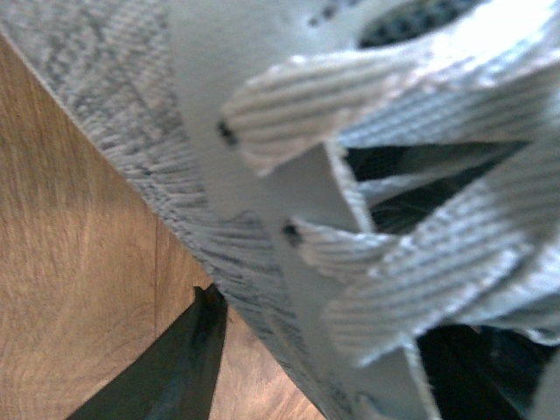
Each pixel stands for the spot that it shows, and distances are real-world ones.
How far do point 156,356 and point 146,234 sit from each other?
69 millimetres

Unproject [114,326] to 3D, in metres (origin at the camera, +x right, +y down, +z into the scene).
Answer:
(-0.073, 0.049, 0.153)

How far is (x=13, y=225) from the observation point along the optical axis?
0.109m

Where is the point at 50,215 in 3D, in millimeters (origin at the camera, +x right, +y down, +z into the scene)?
(-74, 0, 111)

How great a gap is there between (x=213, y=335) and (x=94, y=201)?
6.2 centimetres

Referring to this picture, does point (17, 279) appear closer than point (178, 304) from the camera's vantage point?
Yes

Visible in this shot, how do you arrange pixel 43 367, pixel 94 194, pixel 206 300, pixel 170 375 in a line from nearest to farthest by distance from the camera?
1. pixel 170 375
2. pixel 206 300
3. pixel 94 194
4. pixel 43 367

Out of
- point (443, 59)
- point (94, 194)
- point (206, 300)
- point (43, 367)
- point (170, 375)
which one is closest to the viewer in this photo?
point (443, 59)

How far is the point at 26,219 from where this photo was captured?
0.359 ft

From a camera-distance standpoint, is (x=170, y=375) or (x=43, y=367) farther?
(x=43, y=367)

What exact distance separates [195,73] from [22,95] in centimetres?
7.5

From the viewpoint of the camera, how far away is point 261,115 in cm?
3.9

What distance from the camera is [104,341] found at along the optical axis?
0.157 metres

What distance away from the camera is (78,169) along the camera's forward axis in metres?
0.106

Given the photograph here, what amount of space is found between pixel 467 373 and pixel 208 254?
54 mm

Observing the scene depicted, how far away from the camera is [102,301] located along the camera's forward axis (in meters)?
0.142

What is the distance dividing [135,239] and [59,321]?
0.168 feet

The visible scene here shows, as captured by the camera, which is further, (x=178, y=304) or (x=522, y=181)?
(x=178, y=304)

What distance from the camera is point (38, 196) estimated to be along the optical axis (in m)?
0.107

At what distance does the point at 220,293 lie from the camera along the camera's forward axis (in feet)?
0.300

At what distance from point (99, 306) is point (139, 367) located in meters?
0.092

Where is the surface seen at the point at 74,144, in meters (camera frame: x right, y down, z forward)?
(-0.060, -0.020, 0.101)

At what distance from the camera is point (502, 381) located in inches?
2.41
